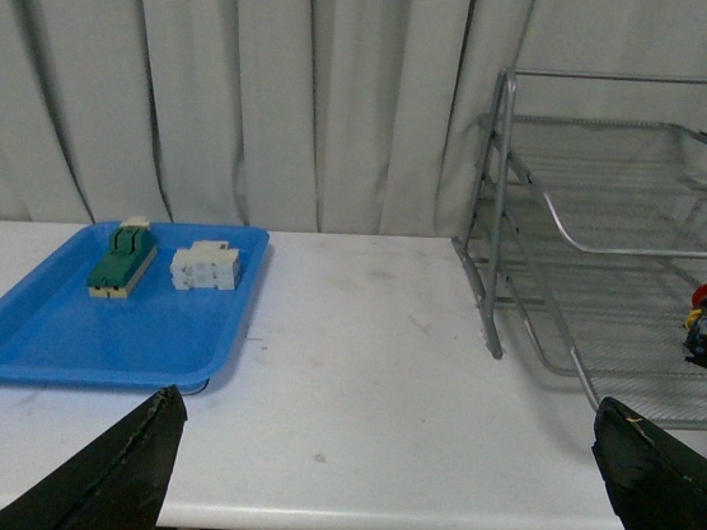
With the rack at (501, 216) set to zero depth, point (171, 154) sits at 14.6 centimeters.
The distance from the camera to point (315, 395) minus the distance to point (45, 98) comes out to -19.2 centimeters.
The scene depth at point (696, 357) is 38.7 centimeters.
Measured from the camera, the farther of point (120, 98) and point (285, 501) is point (120, 98).
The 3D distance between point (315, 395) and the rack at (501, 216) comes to 27.3 centimeters.
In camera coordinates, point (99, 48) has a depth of 62.5 centimeters.
